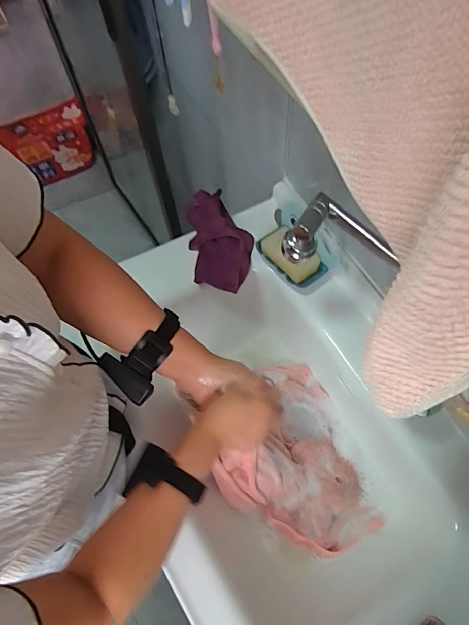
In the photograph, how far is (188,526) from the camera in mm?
493

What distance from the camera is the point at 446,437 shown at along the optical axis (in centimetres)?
53.7

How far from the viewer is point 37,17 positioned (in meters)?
2.40

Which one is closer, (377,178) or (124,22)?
(377,178)

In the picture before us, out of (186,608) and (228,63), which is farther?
(228,63)

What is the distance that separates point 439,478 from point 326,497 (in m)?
0.19

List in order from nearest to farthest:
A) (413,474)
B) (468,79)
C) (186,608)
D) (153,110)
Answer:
(468,79) → (186,608) → (413,474) → (153,110)

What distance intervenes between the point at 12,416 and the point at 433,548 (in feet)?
1.96

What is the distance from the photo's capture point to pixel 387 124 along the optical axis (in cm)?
31.0

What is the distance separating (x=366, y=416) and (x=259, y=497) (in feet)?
0.74

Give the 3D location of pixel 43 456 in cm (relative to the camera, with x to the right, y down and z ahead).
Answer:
(-13.2, 10.8, 27.8)

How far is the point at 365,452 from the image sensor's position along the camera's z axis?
616mm

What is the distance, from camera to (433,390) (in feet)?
0.84

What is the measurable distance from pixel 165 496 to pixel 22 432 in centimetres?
16.2

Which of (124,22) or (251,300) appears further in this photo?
(124,22)

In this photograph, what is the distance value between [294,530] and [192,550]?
0.19 m

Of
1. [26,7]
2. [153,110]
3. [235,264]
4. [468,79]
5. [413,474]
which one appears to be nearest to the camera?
[468,79]

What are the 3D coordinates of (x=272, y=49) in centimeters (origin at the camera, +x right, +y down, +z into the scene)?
(4.1, -21.1, 40.2)

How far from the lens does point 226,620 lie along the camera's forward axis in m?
0.43

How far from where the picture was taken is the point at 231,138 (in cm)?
93.7

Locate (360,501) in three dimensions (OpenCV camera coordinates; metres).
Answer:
(0.221, 0.337, 0.596)

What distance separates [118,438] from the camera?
19.25 inches

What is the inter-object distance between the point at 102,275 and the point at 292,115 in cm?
40.1
